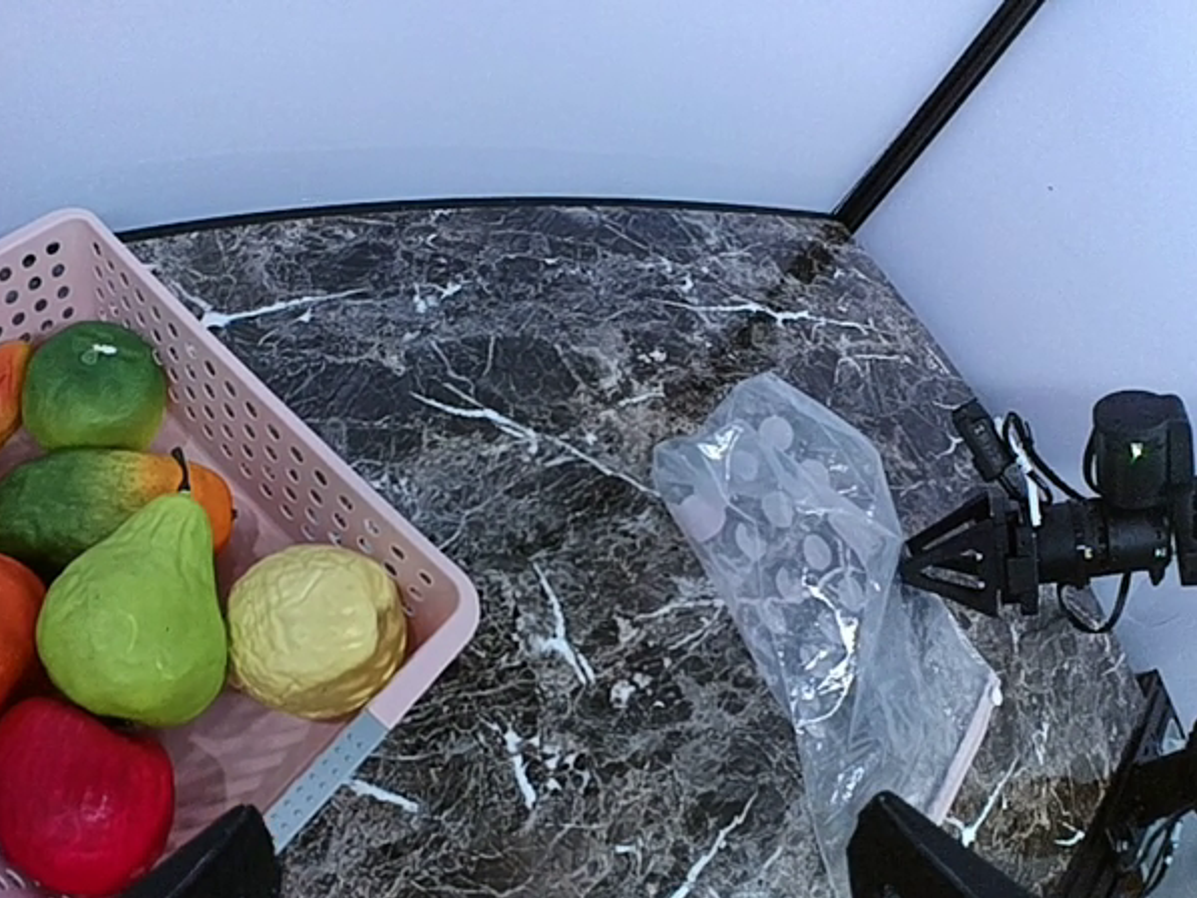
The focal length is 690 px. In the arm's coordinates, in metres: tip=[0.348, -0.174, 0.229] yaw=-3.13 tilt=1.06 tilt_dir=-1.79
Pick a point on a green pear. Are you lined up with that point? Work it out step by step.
Green pear: at (133, 642)
Going straight down, the gripper lands at: (374, 874)
Offset right in the picture ≈ -0.100 m
Offset up in the picture ≈ 0.061 m
Picture right, in the arm's axes = (cos(yaw), sin(yaw)) = (cos(-3.13), sin(-3.13)) = (-1.000, -0.012)
Picture up, in the arm's axes = (-sin(yaw), cos(yaw)) = (0.012, -1.000)
Move = offset right × picture right + offset up × picture up = -0.100 × (-1.000, -0.012) + 0.061 × (0.012, -1.000) = (0.101, -0.060) m
Target = tip + move = (0.348, -0.174) + (0.101, -0.060) = (0.449, -0.234) m
Length of the move = √(0.101² + (-0.060)²) = 0.117 m
Lined up (within 0.02 m)? 0.117 ≥ 0.02, so no
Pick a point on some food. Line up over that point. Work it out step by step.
Food: at (315, 612)
Going straight down, the gripper lands at: (374, 874)
Offset right in the picture ≈ -0.039 m
Offset up in the picture ≈ 0.089 m
Picture right, in the arm's axes = (cos(yaw), sin(yaw)) = (cos(-3.13), sin(-3.13)) = (-1.000, -0.012)
Picture up, in the arm's axes = (-sin(yaw), cos(yaw)) = (0.012, -1.000)
Move = offset right × picture right + offset up × picture up = -0.039 × (-1.000, -0.012) + 0.089 × (0.012, -1.000) = (0.040, -0.089) m
Target = tip + move = (0.348, -0.174) + (0.040, -0.089) = (0.388, -0.263) m
Length of the move = √(0.040² + (-0.089)²) = 0.098 m
Lined up to begin with (within 0.02 m)? 0.098 ≥ 0.02, so no
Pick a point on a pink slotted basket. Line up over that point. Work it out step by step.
Pink slotted basket: at (61, 271)
Going straight down, the gripper lands at: (374, 874)
Offset right in the picture ≈ -0.215 m
Offset up in the picture ≈ 0.248 m
Picture right, in the arm's axes = (cos(yaw), sin(yaw)) = (cos(-3.13), sin(-3.13)) = (-1.000, -0.012)
Picture up, in the arm's axes = (-sin(yaw), cos(yaw)) = (0.012, -1.000)
Move = offset right × picture right + offset up × picture up = -0.215 × (-1.000, -0.012) + 0.248 × (0.012, -1.000) = (0.218, -0.245) m
Target = tip + move = (0.348, -0.174) + (0.218, -0.245) = (0.566, -0.419) m
Length of the move = √(0.218² + (-0.245)²) = 0.328 m
Lined up to begin with (within 0.02 m)? 0.328 ≥ 0.02, so no
